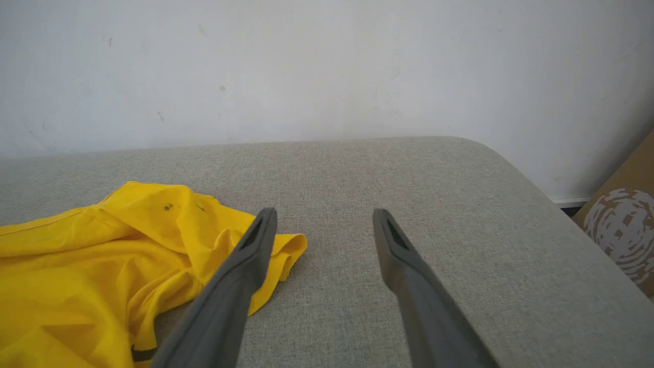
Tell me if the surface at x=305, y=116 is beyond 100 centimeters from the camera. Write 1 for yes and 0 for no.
0
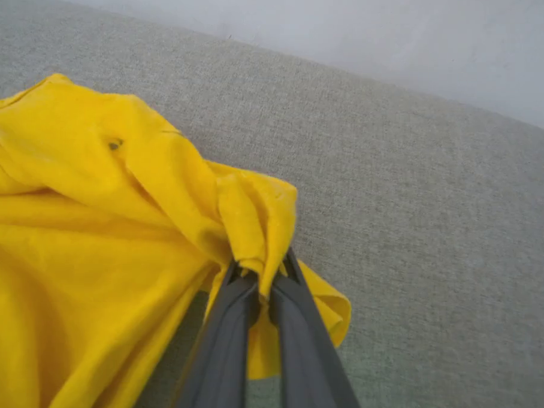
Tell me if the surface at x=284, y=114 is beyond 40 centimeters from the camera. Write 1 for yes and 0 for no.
0
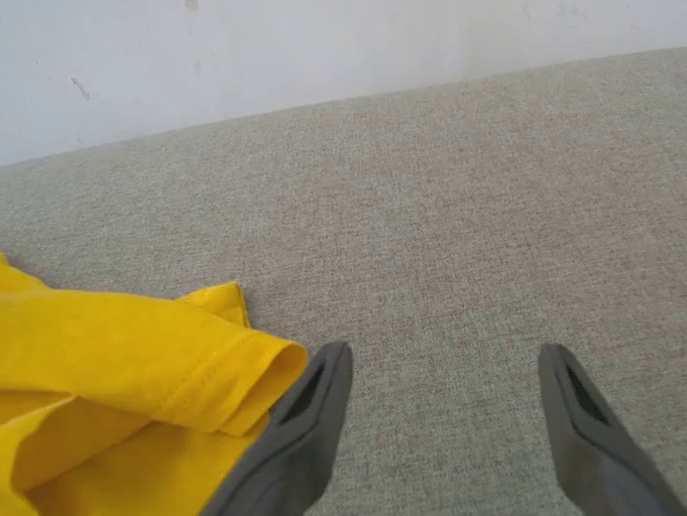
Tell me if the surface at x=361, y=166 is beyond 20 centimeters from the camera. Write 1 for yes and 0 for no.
1
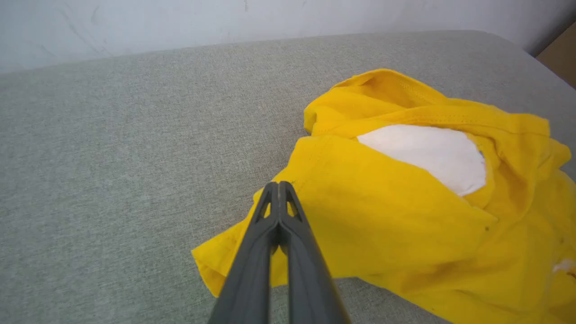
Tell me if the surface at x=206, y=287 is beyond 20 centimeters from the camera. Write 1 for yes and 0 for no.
0
